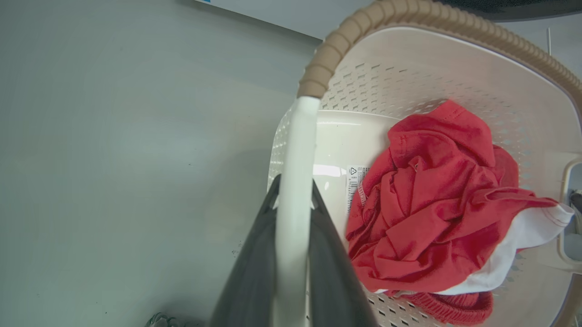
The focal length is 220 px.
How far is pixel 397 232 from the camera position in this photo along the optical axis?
0.619ft

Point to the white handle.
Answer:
[295, 145]

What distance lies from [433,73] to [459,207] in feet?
0.37

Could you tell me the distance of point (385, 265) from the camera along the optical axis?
0.18 m

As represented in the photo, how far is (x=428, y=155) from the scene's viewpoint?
0.695 feet

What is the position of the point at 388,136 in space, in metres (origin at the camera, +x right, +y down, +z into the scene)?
(0.099, -0.022, 0.227)

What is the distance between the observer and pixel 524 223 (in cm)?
17.7

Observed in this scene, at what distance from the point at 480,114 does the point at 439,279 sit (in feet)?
0.51

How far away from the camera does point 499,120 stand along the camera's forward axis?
0.20 metres

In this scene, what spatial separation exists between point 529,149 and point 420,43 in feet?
0.58

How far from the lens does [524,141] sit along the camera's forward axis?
200mm

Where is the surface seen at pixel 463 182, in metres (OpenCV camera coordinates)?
(0.151, 0.022, 0.193)

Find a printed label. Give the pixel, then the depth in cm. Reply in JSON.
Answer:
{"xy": [354, 175], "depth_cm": 22.4}

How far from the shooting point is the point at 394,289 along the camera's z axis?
0.18 m

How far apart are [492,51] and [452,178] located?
0.352ft

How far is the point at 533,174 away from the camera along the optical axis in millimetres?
203

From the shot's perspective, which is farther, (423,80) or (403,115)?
(403,115)
